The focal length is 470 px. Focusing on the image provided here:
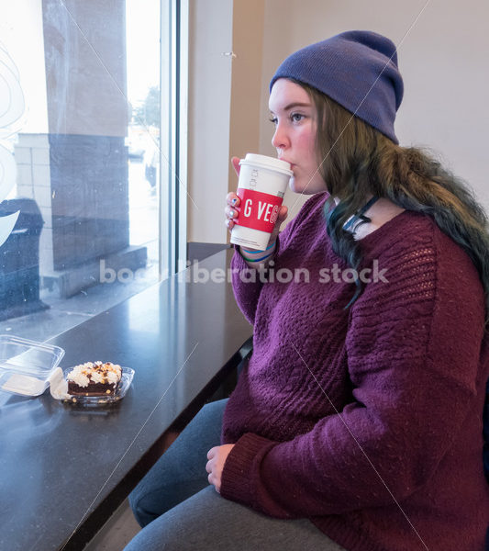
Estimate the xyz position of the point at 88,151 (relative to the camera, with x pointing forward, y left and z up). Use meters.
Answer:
(1.23, 0.41, 0.32)

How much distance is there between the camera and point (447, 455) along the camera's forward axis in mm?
619

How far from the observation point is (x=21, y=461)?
575mm

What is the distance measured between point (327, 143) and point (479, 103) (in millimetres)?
1445

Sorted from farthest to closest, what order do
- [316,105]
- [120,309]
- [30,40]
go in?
[120,309]
[30,40]
[316,105]

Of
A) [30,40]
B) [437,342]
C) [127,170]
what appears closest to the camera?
[437,342]

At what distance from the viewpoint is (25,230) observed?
1042mm

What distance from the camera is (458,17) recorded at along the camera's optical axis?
1.77m

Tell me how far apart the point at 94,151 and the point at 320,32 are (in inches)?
49.4

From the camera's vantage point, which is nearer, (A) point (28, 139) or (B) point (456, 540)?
(B) point (456, 540)

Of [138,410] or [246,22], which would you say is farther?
[246,22]

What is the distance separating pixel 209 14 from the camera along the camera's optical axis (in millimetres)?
1600

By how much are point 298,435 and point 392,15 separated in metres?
1.78

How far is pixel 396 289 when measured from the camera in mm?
585

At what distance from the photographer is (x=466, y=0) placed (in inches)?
68.9

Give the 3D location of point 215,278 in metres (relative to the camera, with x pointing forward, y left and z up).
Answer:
(1.50, 0.09, -0.01)

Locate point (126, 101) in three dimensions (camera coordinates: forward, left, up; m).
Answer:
(1.37, 0.34, 0.51)

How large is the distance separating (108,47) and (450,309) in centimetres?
115

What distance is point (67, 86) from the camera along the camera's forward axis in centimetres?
110

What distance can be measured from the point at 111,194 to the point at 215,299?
450 mm

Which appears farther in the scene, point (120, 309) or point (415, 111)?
point (415, 111)

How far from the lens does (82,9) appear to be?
1.12m

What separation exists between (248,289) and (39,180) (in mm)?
539
